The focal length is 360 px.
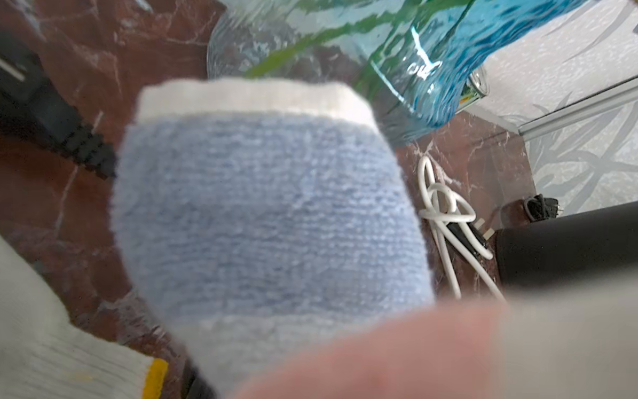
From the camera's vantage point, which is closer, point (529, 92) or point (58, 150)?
point (58, 150)

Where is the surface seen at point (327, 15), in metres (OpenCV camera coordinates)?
(0.005, -0.081, 0.178)

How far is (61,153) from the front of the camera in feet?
0.537

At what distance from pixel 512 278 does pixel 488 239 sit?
0.198 feet

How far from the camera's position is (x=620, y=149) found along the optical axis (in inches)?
27.27

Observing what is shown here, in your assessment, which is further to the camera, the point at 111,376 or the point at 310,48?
the point at 310,48

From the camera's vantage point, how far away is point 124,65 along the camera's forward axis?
20.9cm

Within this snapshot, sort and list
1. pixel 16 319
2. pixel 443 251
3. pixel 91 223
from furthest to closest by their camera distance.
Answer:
pixel 443 251
pixel 91 223
pixel 16 319

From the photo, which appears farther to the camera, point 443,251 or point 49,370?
point 443,251

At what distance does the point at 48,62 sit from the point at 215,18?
10.5 cm

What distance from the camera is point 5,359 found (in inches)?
5.50

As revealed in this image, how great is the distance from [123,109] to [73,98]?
0.066 ft

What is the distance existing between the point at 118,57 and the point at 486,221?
0.462m

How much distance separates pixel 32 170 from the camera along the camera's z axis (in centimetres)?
17.0

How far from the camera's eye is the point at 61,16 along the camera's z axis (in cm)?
19.6

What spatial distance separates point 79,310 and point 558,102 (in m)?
0.852

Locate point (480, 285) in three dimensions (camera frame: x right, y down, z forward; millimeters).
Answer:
(200, 100, 415)

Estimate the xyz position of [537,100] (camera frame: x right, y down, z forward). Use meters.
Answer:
(0.443, -0.186, 0.689)

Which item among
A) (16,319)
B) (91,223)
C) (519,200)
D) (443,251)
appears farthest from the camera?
(519,200)

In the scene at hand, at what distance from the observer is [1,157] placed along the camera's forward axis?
16.5 cm

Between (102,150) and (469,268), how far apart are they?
381 mm

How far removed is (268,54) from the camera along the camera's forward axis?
0.206 m

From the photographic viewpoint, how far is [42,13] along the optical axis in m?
0.191
